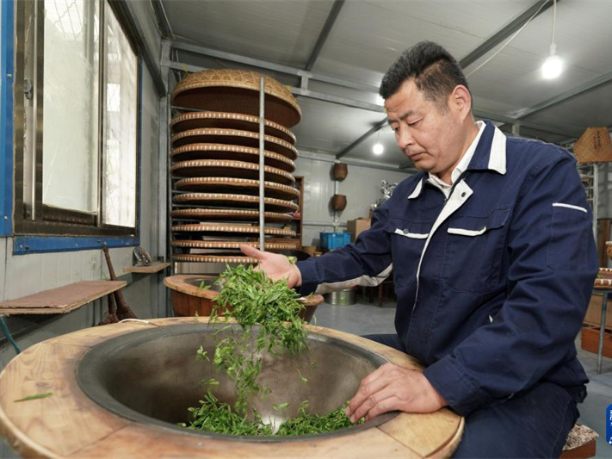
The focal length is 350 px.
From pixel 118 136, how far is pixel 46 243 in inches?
57.6

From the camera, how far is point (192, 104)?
122 inches

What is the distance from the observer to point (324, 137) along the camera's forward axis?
822 cm

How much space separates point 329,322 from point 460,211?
4.64 meters

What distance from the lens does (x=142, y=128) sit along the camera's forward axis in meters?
3.42

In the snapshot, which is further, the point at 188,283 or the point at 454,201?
the point at 188,283

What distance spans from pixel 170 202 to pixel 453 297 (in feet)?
9.55

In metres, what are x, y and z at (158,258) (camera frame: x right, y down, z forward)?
(-1.63, 0.32, 3.90)

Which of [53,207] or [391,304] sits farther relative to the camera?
[391,304]

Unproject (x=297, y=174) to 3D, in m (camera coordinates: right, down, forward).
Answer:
(-0.23, -1.51, 9.47)

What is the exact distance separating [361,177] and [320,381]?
9.22 metres

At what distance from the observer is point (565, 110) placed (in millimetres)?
6130

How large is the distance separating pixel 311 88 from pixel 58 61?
428 cm

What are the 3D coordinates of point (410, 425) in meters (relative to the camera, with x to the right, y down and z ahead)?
(0.22, 0.42, 0.73)

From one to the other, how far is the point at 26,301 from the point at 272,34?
3.96m

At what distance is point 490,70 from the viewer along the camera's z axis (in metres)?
4.90

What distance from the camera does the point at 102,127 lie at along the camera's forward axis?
2.29 metres

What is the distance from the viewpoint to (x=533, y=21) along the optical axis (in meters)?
3.72

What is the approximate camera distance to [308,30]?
13.4ft

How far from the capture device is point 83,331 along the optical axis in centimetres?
119

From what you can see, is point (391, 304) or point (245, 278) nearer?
point (245, 278)

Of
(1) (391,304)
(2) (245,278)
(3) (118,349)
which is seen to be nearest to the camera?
(3) (118,349)

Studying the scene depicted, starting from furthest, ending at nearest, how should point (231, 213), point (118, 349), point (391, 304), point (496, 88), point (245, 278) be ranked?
point (391, 304), point (496, 88), point (231, 213), point (245, 278), point (118, 349)
